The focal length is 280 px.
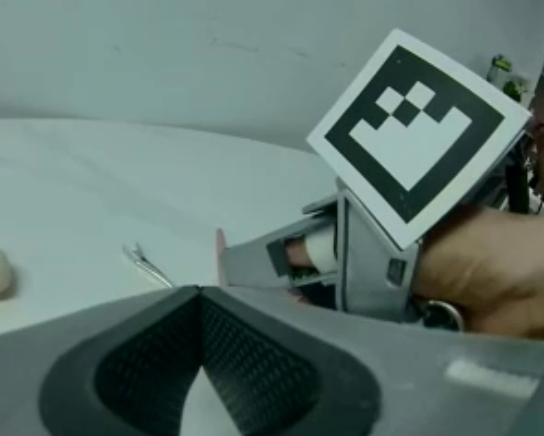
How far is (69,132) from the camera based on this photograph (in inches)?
12.74

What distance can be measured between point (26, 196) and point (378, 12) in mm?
709

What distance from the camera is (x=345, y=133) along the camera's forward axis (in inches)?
4.68

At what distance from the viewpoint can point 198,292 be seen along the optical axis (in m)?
0.109

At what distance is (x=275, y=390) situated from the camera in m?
0.080

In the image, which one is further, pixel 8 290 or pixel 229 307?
pixel 8 290

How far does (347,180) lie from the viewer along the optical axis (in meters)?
0.120

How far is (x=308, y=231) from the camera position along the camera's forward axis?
0.150 meters

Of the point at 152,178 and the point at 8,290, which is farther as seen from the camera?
the point at 152,178

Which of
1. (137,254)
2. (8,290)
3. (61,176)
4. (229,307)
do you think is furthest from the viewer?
(61,176)

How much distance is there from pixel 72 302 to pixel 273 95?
481 millimetres

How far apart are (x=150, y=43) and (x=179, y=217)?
0.932 feet

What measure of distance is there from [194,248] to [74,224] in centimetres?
11.8

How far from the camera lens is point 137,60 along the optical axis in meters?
0.347

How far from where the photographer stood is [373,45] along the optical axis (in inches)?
21.58

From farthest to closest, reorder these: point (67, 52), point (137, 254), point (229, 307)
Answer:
point (67, 52)
point (137, 254)
point (229, 307)

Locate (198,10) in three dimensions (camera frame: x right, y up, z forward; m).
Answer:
(-0.100, 0.319, 0.341)

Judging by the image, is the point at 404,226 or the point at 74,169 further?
the point at 74,169

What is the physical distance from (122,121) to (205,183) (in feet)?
0.674

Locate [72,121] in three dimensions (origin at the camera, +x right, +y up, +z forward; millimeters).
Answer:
(-316, 146, 349)

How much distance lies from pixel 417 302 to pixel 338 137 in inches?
3.46

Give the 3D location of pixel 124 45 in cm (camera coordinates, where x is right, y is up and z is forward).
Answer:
(-21.5, 25.7, 32.2)

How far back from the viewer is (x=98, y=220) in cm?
23.7
